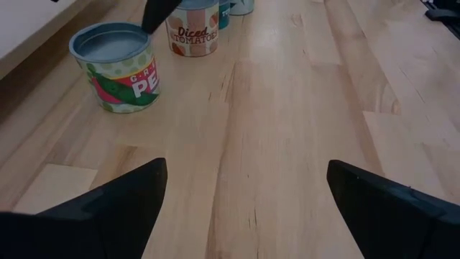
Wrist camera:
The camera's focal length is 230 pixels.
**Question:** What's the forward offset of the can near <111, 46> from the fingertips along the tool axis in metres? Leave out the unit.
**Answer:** 0.122

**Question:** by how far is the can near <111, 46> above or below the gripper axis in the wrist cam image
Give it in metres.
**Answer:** up 0.057

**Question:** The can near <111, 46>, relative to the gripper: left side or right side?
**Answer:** left

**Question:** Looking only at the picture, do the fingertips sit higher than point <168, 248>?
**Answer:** yes

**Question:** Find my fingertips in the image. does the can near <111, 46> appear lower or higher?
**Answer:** higher

